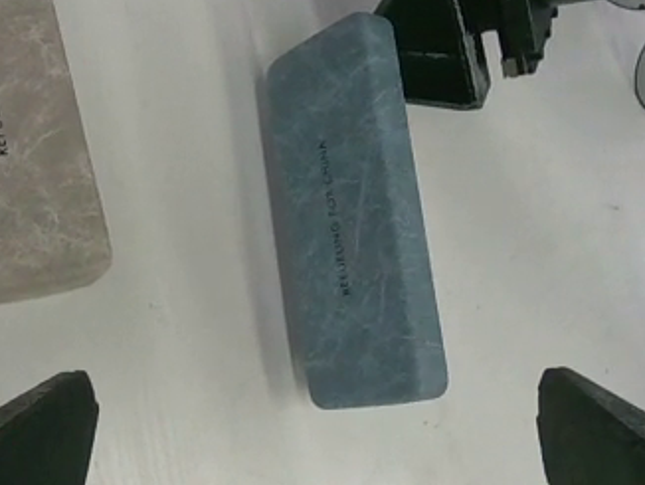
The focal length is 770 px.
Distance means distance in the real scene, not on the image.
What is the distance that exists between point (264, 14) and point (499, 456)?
0.262 meters

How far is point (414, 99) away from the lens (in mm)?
353

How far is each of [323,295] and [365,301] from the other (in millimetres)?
25

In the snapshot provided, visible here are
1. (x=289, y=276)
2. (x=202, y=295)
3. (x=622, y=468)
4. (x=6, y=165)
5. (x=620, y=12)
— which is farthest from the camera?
(x=620, y=12)

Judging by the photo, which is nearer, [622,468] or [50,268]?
[622,468]

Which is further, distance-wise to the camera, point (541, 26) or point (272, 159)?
point (272, 159)

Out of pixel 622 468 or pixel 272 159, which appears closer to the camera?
pixel 622 468

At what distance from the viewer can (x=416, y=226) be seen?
0.308 metres

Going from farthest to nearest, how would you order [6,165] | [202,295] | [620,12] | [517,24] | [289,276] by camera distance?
[620,12] > [289,276] > [202,295] > [517,24] > [6,165]

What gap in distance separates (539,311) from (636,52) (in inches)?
8.85

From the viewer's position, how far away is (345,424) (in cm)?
36.6

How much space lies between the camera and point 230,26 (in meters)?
0.380

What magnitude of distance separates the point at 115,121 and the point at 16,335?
10.2cm

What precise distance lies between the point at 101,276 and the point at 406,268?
12.6 centimetres

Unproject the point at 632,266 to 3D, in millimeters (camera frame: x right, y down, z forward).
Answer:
(202, 16, 502)

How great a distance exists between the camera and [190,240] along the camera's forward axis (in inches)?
13.59

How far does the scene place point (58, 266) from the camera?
0.919ft

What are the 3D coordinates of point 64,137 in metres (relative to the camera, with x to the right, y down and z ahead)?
(-0.097, -0.039, 0.291)

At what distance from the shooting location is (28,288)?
27.7cm

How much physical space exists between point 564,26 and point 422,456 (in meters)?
0.303

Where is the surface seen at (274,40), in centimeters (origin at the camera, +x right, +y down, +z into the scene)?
(-2.4, -10.0, 39.2)

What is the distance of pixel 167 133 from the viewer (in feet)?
1.150

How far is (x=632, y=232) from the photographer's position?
0.509 meters
